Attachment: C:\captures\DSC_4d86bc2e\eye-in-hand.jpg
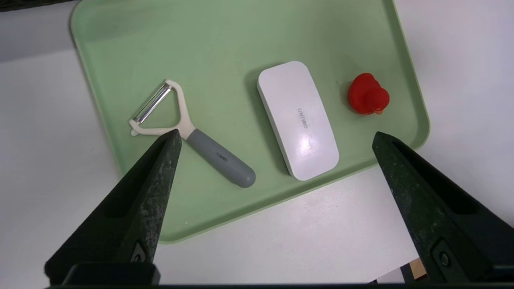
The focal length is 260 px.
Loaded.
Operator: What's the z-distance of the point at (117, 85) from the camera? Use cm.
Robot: 27.1
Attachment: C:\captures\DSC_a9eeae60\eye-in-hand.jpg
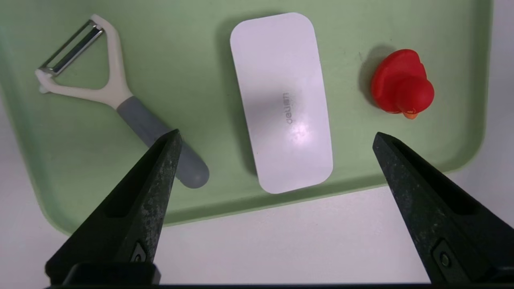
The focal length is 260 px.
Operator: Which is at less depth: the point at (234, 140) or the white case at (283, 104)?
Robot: white case at (283, 104)
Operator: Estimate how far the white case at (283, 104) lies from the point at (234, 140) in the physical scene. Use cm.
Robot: 5.6
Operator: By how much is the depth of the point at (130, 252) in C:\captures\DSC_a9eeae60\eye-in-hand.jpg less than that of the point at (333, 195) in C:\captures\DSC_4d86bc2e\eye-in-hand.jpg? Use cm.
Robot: 25.1
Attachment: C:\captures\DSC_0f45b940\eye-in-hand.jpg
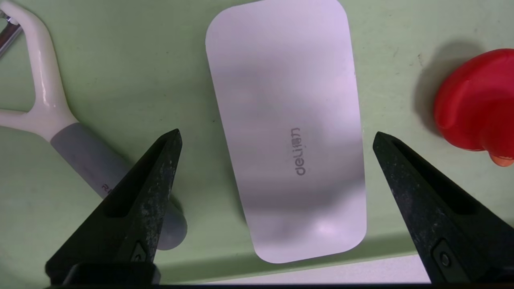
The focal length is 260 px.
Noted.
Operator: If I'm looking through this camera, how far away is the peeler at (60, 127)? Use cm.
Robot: 12.8
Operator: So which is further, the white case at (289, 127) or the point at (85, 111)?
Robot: point at (85, 111)
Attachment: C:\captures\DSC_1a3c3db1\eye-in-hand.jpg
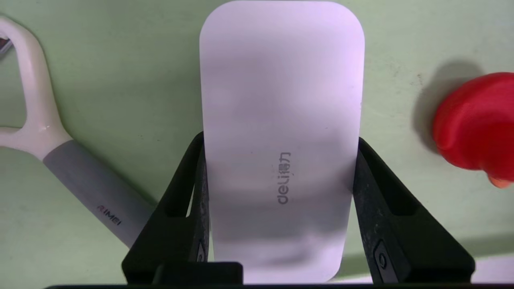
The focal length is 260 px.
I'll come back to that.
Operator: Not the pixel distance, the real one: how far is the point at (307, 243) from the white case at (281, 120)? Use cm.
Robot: 6.3
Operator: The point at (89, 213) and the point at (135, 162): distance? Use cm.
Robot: 4.3
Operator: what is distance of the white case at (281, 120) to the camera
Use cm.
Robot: 11.0
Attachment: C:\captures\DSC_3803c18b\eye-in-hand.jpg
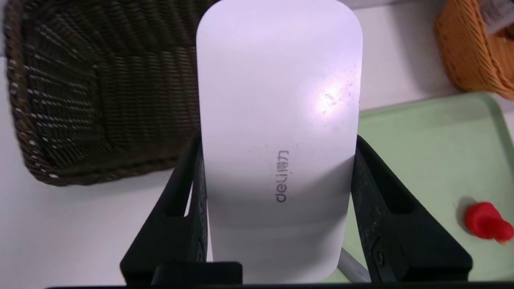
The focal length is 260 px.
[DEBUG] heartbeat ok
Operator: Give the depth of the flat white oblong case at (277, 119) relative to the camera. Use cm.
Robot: 11.0
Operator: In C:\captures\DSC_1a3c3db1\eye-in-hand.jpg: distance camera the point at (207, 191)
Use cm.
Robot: 11.9
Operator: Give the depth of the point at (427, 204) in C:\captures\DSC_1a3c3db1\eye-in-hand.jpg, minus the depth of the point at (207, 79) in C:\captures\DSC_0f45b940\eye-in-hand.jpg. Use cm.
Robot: 2.3
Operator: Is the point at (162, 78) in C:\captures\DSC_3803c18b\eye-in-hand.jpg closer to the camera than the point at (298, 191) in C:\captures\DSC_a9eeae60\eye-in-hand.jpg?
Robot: no
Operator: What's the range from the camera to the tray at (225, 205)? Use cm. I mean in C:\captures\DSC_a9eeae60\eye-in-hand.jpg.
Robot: 22.6
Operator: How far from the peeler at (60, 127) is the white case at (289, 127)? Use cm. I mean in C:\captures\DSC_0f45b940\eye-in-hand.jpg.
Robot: 11.4
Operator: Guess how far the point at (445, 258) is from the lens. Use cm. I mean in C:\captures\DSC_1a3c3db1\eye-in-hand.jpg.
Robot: 7.1
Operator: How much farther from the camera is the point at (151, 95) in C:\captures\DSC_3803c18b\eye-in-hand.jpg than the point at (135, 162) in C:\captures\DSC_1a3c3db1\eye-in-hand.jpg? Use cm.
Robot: 20.1
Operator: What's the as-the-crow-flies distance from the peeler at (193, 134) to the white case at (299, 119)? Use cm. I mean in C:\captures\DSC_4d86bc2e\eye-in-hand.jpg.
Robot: 11.4
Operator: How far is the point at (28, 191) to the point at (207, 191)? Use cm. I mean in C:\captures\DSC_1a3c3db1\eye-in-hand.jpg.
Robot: 10.8
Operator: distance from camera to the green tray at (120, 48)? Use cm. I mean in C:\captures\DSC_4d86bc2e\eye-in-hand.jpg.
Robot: 27.4
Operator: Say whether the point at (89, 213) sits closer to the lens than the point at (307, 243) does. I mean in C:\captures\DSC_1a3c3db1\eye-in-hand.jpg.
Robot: no
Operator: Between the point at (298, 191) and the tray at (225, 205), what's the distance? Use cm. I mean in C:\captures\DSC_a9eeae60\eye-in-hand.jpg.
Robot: 6.5
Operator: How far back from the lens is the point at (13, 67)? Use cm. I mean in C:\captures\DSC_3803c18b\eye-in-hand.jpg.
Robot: 23.5
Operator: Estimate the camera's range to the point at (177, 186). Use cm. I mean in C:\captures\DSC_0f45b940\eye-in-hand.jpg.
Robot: 15.3
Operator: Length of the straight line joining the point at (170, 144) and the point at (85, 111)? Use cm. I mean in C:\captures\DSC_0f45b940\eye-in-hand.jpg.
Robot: 6.8
